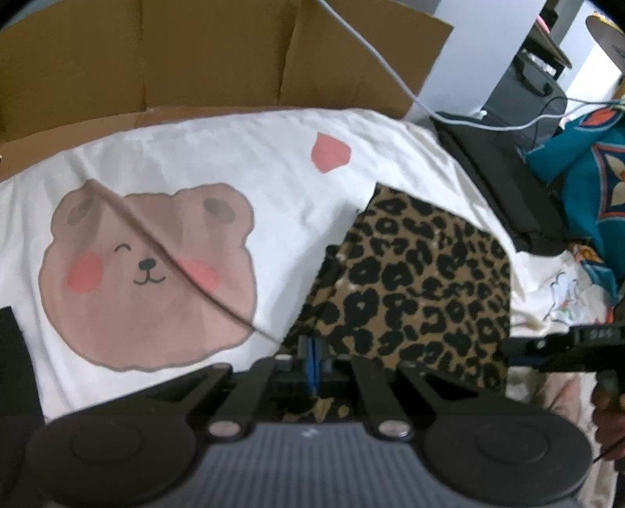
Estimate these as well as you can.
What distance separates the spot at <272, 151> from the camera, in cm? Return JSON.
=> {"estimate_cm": 30.7}
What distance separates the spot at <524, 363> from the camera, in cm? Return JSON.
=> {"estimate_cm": 19.0}
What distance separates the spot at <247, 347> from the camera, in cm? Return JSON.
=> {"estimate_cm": 20.1}
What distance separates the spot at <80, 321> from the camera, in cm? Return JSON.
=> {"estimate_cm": 16.5}
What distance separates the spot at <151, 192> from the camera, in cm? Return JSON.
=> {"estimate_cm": 24.2}
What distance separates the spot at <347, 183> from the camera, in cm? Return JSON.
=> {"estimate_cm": 30.5}
